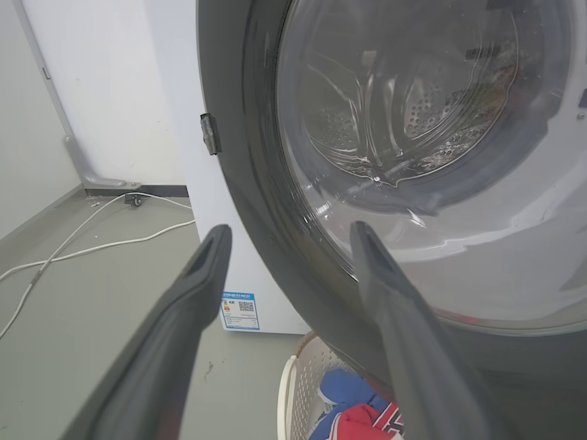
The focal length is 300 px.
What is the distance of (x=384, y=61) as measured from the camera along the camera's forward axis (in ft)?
1.143

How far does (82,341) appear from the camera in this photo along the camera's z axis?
660 millimetres

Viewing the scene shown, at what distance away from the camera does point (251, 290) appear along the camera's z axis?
1.774 feet

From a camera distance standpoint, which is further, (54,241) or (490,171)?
(54,241)

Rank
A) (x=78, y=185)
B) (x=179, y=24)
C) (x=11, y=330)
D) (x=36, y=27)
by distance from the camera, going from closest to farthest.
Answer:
(x=179, y=24)
(x=11, y=330)
(x=36, y=27)
(x=78, y=185)

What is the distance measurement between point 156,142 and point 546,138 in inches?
42.61

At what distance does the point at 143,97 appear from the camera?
3.185 ft

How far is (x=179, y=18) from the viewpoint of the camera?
311mm

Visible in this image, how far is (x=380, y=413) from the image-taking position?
401mm

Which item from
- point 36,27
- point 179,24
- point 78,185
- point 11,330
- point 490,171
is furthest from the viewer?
point 78,185

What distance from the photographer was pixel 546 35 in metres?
0.295

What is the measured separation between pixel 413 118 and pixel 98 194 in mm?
1210

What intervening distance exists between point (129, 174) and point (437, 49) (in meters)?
1.132

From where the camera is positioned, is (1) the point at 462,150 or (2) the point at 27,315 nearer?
(1) the point at 462,150

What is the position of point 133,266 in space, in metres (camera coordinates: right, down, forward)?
(-0.453, 0.131, 0.860)

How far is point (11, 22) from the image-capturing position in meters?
0.823

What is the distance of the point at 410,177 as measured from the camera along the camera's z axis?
42.8 cm

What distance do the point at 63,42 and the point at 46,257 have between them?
0.662m

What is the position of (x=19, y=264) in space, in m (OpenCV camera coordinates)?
(-0.807, 0.133, 0.881)

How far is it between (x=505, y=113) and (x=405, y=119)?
4.81 inches

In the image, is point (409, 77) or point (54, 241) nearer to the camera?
point (409, 77)

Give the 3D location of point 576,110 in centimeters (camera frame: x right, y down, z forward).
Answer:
(33.9, -13.2, 32.9)

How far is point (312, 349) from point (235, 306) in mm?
175
